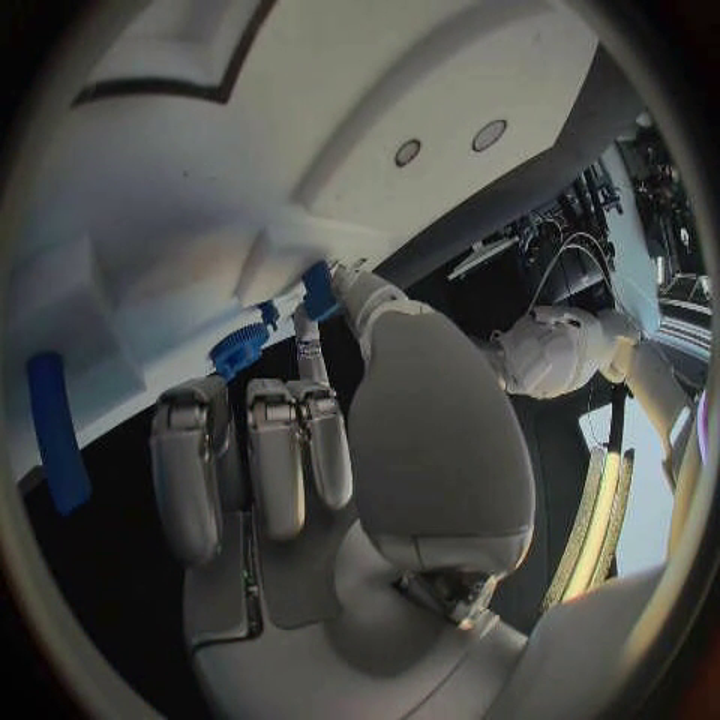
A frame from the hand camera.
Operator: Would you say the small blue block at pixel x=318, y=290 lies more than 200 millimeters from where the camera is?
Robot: No
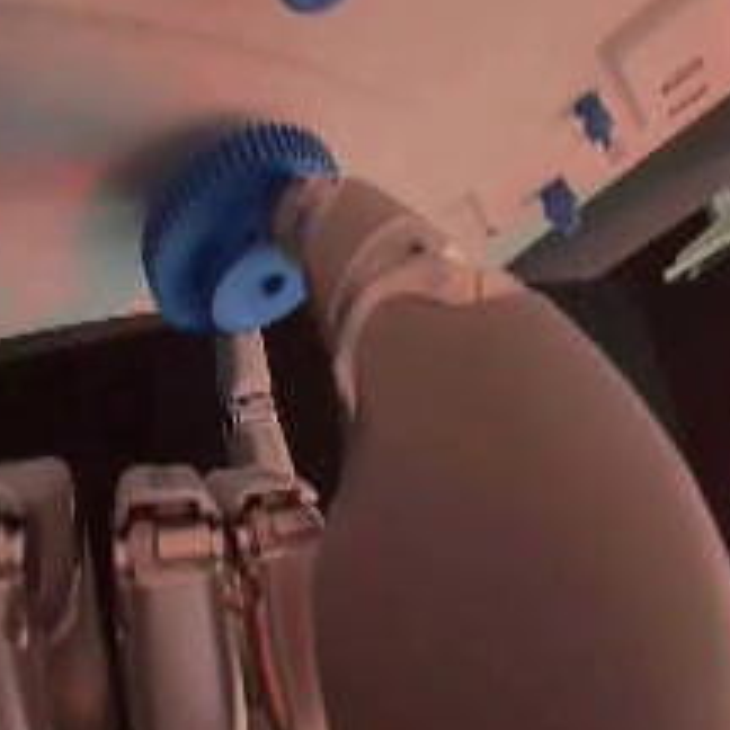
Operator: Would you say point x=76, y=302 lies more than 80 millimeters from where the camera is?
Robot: Yes
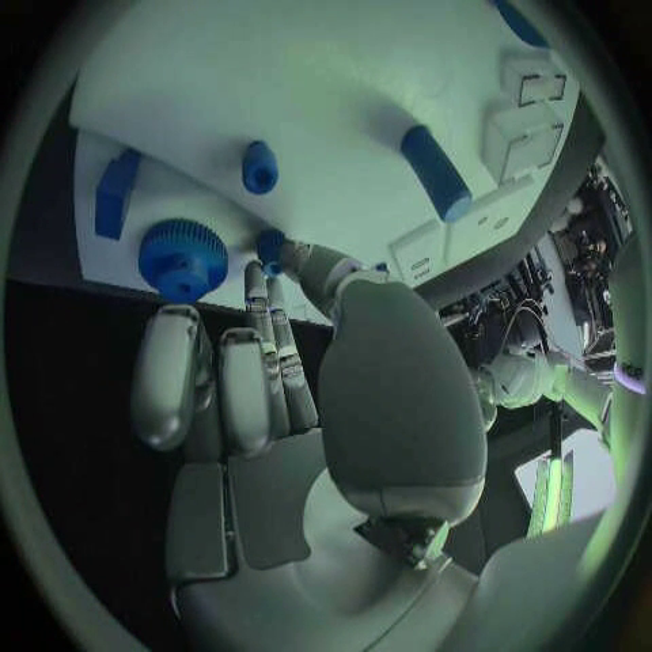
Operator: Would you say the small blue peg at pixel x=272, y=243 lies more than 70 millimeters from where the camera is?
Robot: Yes
